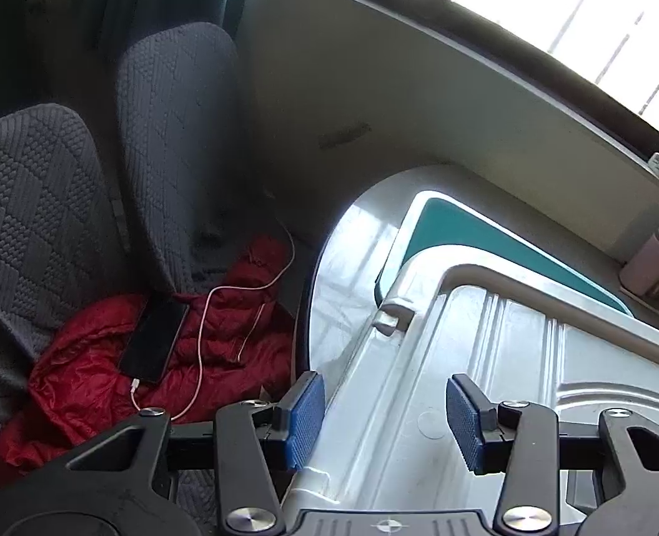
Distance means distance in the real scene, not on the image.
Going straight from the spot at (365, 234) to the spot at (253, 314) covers 0.27 metres.
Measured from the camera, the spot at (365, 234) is 0.76 metres away.
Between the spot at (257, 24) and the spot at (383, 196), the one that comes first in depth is the spot at (383, 196).
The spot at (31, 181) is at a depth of 0.54 metres.
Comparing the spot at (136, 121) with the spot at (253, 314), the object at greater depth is the spot at (253, 314).
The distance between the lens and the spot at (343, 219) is 0.77 metres.
